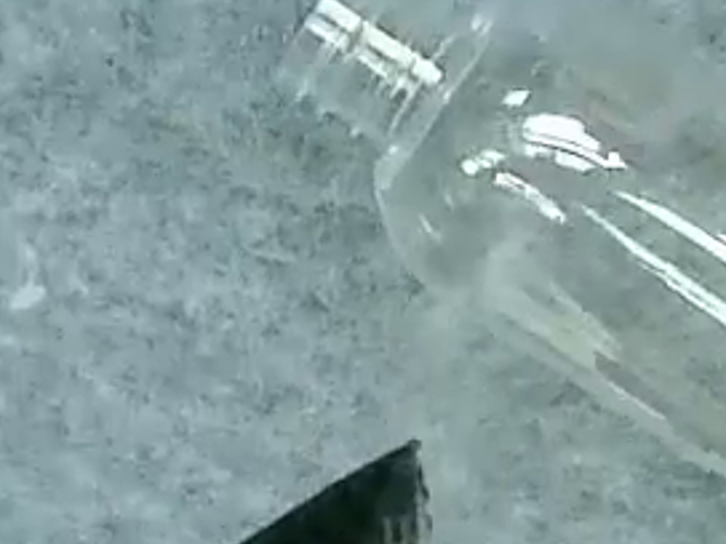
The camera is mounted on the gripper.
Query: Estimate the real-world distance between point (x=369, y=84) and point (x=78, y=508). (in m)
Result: Roughly 0.092 metres in a straight line.
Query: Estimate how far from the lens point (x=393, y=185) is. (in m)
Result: 0.173 metres from the camera.
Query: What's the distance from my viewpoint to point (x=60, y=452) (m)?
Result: Close to 0.203 metres.
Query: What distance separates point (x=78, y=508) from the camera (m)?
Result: Roughly 0.208 metres.
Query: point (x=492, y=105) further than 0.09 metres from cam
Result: yes
